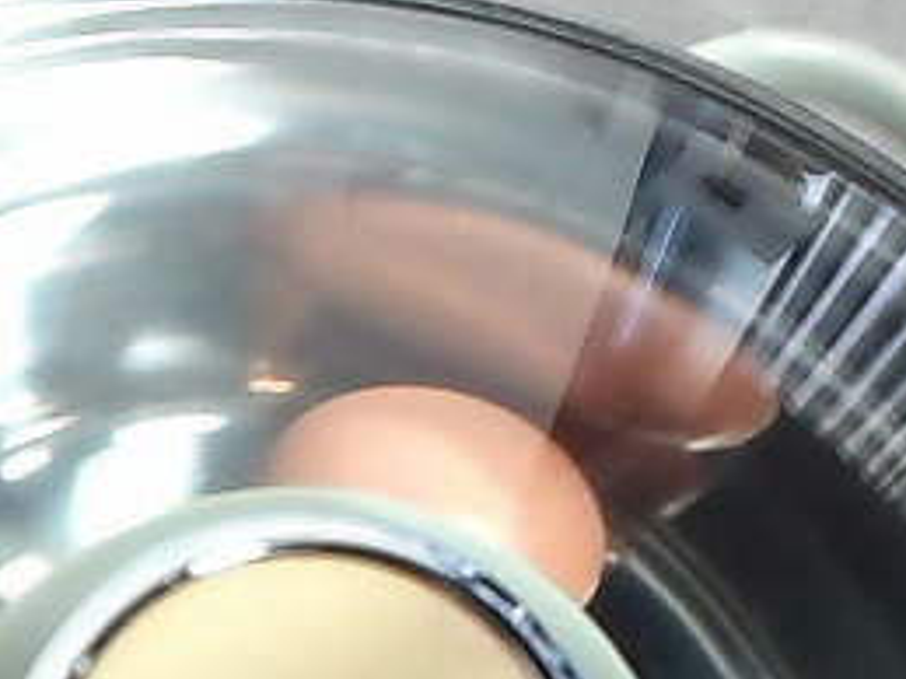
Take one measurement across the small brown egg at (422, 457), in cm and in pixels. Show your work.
Physical size ≈ 4.9 cm
Endpoints: (309, 413), (606, 530)
Size in the image = √((606 - 309)² + (530 - 413)²) = 319 px
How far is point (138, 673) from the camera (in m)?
0.11
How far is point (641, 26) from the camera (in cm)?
39.8
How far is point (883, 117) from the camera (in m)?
0.25
